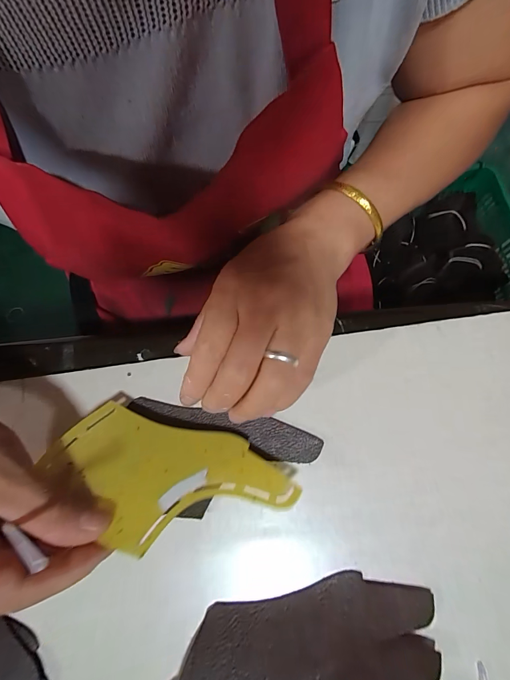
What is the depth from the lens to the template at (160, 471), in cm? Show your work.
Opposite edges: (37, 464), (300, 494)
Actual span across the view ≈ 16.1 cm
Span in pixels = √((300 − 37)² + (494 − 464)²) = 265 px
Focal length ≈ 330 px
Distance = focal length × actual span / span in pixels = 330 × 16.1 / 265 = 20.0 cm
